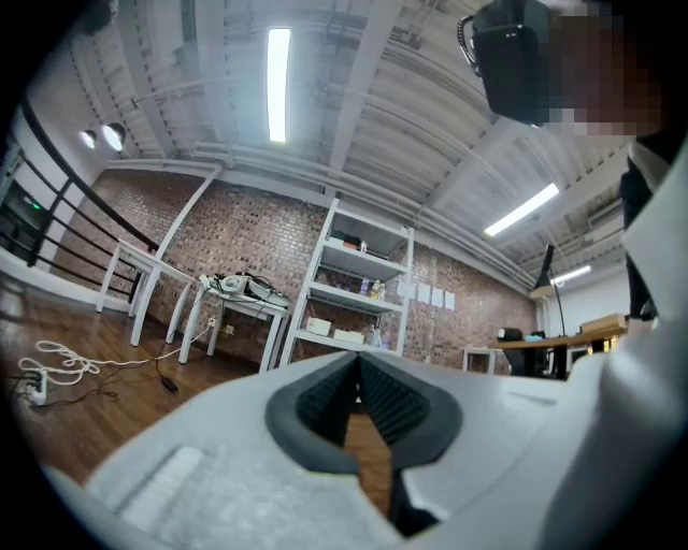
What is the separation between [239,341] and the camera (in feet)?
4.824

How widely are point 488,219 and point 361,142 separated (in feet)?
7.870

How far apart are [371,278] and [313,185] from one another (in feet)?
5.735

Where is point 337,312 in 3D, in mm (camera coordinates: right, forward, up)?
(-128, 1857, -451)

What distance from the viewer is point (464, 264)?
2661 millimetres

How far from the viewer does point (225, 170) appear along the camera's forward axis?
81.36 inches

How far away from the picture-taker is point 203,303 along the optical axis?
4.849 ft

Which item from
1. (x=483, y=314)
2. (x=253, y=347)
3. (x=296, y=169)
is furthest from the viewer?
(x=483, y=314)

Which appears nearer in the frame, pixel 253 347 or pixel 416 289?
pixel 253 347

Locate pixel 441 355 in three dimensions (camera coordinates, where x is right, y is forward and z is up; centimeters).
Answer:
(133.9, 199.4, -117.3)

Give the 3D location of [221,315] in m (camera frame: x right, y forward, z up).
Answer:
(-1.372, 1.474, -0.455)

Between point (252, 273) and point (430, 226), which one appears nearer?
point (252, 273)

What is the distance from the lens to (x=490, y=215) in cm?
209.0

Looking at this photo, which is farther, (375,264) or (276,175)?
(276,175)

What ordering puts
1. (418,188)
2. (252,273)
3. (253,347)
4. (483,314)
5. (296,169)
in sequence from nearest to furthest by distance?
(253,347)
(252,273)
(296,169)
(418,188)
(483,314)

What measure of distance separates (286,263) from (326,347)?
1094 mm

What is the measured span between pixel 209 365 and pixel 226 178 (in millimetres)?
2656

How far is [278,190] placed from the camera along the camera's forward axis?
219.4 centimetres

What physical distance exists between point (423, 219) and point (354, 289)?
1.482 meters

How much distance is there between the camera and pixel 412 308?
210.8 centimetres

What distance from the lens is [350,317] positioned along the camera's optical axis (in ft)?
6.165

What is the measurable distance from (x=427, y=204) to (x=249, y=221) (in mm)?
2610

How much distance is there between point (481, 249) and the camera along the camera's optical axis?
2.294m
